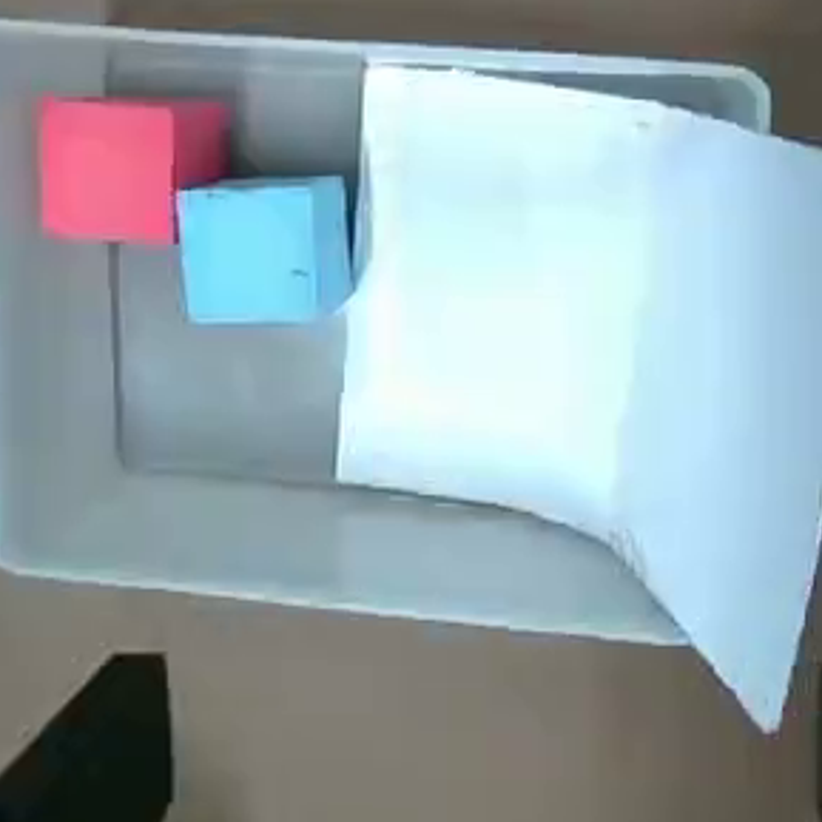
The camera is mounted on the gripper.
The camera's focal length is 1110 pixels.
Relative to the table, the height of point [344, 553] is 6 centimetres.
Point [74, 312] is 3 centimetres above the table.
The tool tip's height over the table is 39 centimetres.
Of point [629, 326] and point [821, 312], point [629, 326] is lower.
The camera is 53 centimetres above the table.
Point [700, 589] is 11 centimetres above the table.
